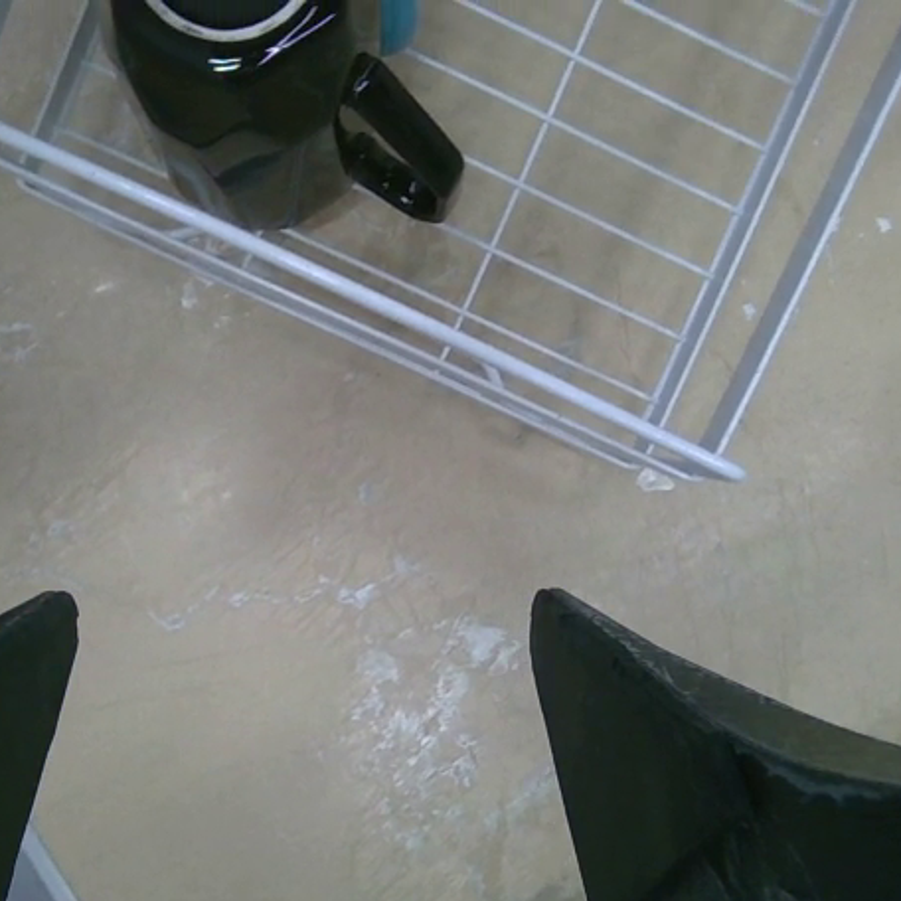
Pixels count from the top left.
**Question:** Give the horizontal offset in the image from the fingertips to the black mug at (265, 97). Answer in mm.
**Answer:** My estimate is 11 millimetres to the left.

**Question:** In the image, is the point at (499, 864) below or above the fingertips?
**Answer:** The point at (499, 864) appears below the fingertips in the image.

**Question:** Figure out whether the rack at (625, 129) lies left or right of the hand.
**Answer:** From what I can see, right.

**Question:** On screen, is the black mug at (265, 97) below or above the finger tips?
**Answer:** In the camera image, the black mug at (265, 97) is above the finger tips.

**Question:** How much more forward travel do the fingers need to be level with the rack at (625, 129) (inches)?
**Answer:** 10.2 inches forward.

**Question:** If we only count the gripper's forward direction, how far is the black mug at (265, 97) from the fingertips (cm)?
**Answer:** 12.1 centimetres or so.

